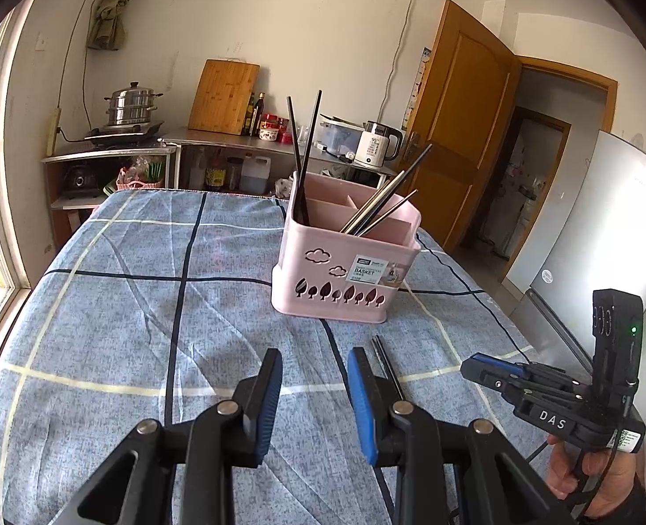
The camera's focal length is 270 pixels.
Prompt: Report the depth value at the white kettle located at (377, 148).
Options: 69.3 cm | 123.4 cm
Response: 123.4 cm

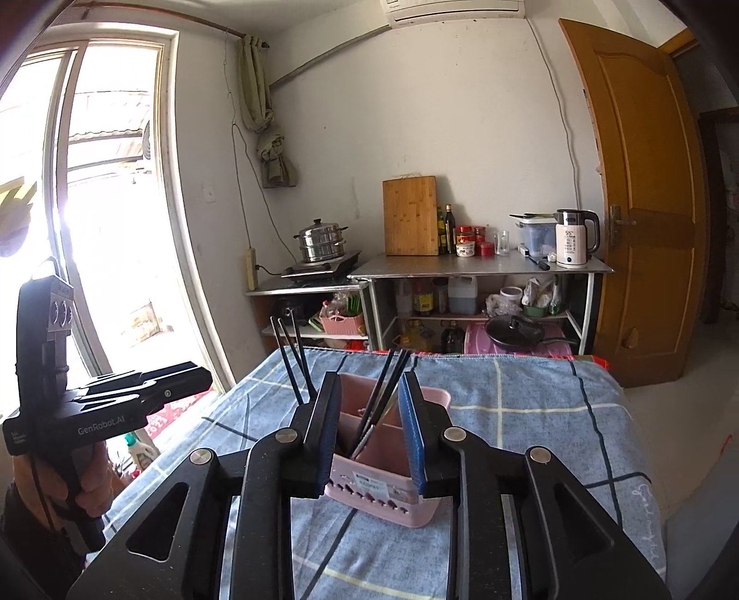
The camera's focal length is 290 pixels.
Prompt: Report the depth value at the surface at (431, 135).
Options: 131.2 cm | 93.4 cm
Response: 131.2 cm

